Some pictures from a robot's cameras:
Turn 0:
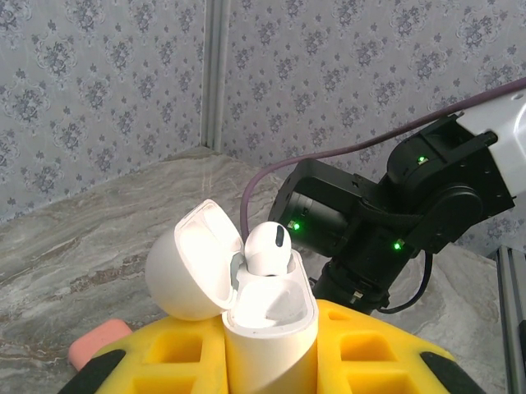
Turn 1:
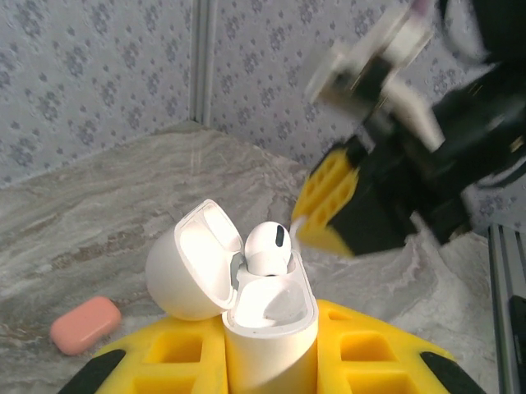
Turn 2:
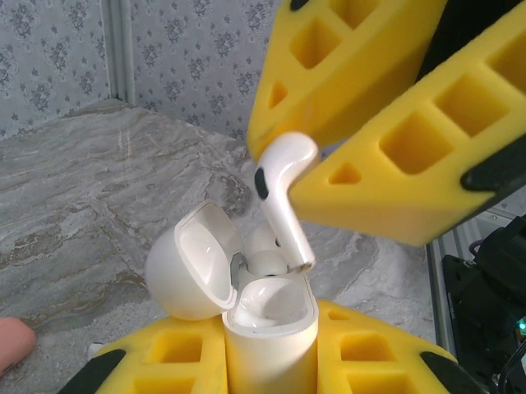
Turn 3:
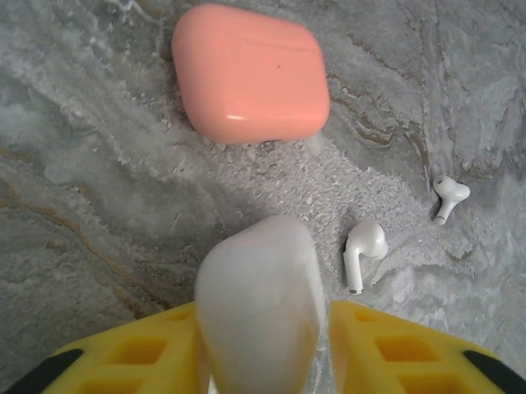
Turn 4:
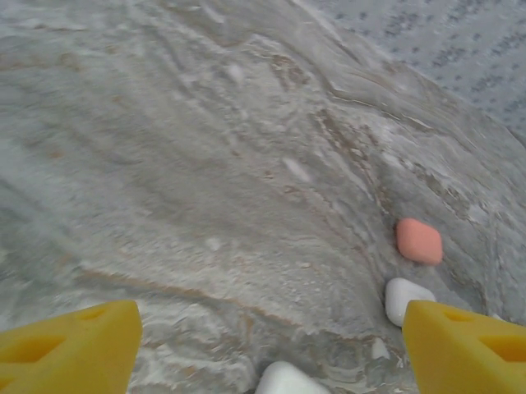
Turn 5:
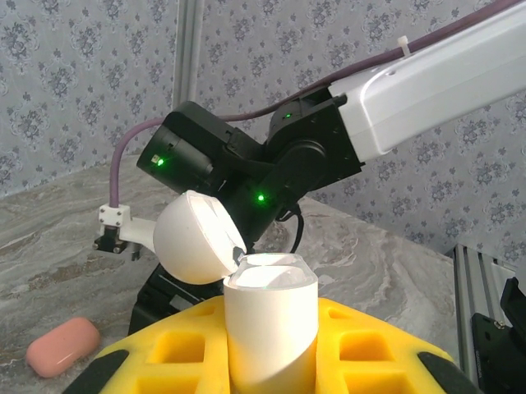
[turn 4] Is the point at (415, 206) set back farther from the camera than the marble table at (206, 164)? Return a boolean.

true

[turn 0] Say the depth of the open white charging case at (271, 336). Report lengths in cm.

approx. 6 centimeters

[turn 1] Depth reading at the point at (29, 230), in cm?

approx. 43 centimeters

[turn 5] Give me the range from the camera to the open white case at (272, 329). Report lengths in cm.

approx. 6 centimeters

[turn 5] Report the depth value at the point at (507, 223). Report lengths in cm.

approx. 64 centimeters

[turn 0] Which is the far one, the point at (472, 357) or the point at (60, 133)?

the point at (60, 133)

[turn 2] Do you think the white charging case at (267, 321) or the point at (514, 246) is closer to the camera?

the white charging case at (267, 321)

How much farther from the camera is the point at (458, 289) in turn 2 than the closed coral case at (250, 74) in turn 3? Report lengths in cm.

32 centimeters

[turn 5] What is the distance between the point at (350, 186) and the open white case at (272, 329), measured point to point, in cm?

approx. 73 centimeters

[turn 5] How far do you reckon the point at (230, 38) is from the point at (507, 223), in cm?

approx. 72 centimeters

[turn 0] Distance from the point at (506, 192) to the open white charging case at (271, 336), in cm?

approx. 22 centimeters

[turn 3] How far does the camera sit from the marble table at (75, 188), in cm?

approx. 9 centimeters

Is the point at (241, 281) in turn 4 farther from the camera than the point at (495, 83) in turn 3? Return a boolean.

false

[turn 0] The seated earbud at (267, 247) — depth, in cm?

approx. 8 centimeters

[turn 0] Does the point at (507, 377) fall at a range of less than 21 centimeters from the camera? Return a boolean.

false

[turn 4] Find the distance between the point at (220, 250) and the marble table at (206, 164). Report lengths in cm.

approx. 7 centimeters

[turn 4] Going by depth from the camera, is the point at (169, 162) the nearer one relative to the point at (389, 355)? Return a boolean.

true

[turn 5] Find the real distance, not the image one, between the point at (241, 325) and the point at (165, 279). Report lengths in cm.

approx. 21 centimeters

